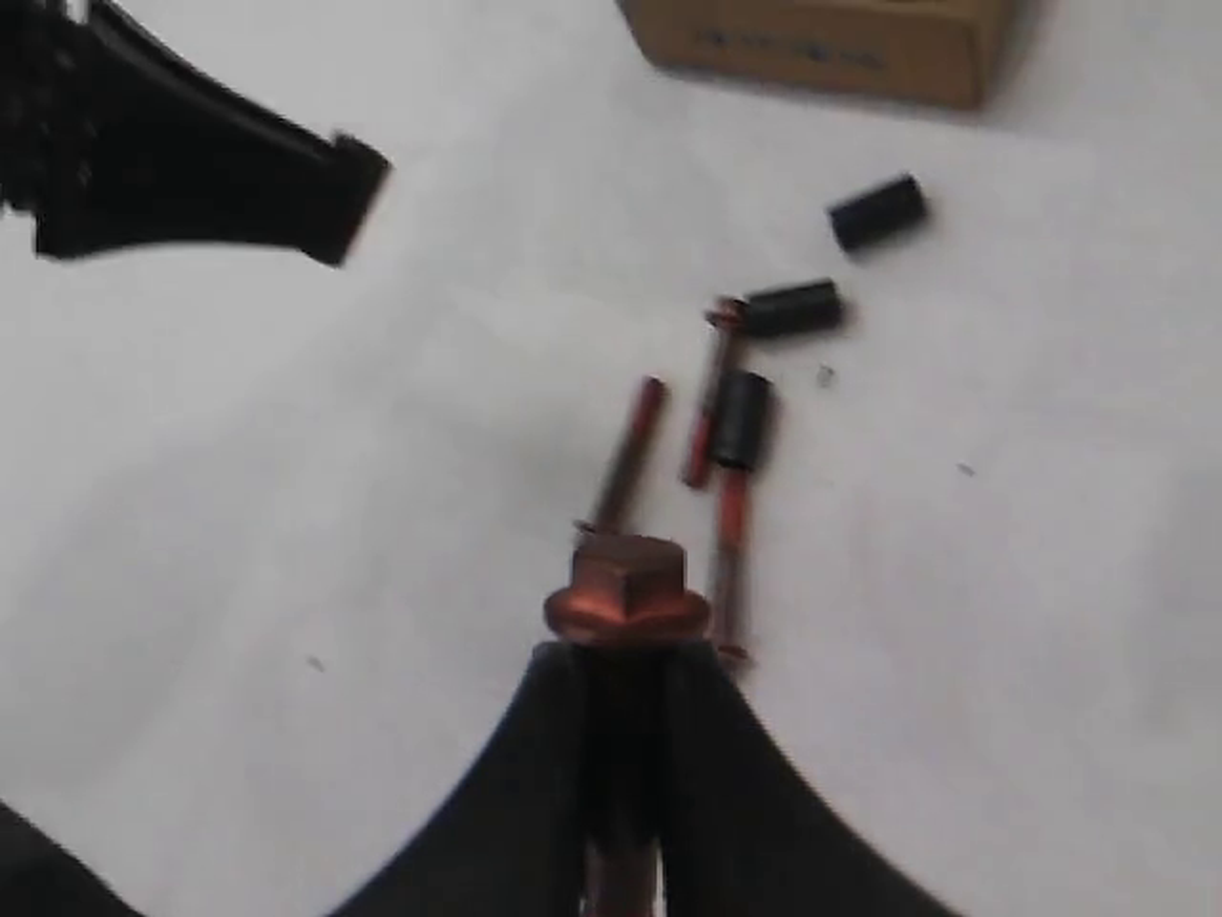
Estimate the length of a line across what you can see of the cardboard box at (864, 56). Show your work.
Actual size: about 15.0 cm
Edge pixels: (644, 56), (1003, 56)
Size in the image = 1003 - 644 = 359 px
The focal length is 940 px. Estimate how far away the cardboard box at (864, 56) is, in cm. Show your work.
Depth = focal length * actual size / size in the image = 940 * 15.0 / 359 = 39.3 cm
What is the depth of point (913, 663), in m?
0.311
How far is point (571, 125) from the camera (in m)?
0.431
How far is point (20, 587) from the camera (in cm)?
46.9
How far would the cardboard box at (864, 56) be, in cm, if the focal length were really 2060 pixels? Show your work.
Depth = focal length * actual size / size in the image = 2060 * 15.0 / 359 = 86.1 cm
